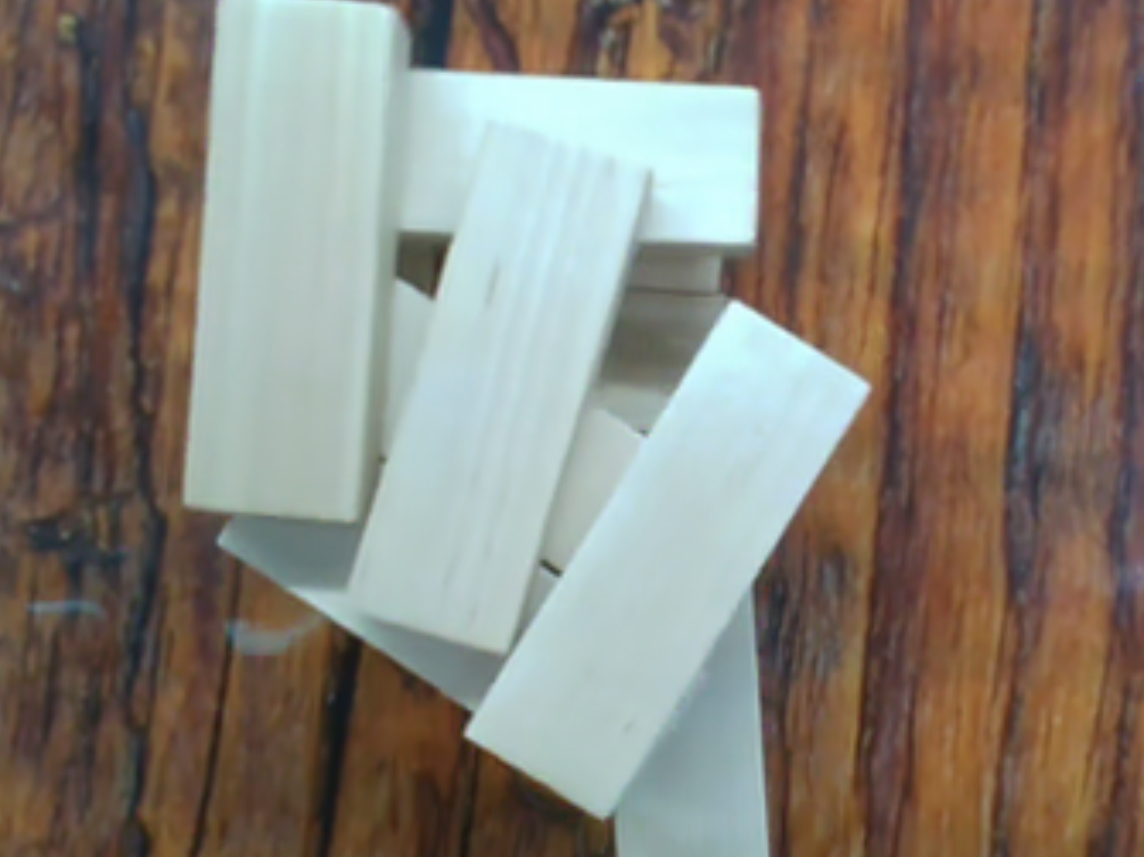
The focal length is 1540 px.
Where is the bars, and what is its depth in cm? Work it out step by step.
Pixel: (490, 363)
Edge pixels: (430, 632), (571, 147)
Size in pixels = √((571 − 430)² + (632 − 147)²) = 505 px
Actual size ≈ 7.5 cm
Distance from the camera = focal length × actual size ÷ size in pixels = 1540 × 7.5 ÷ 505 = 22.9 cm
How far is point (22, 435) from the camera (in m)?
0.310
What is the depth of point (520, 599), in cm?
22.9
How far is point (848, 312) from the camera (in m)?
0.319
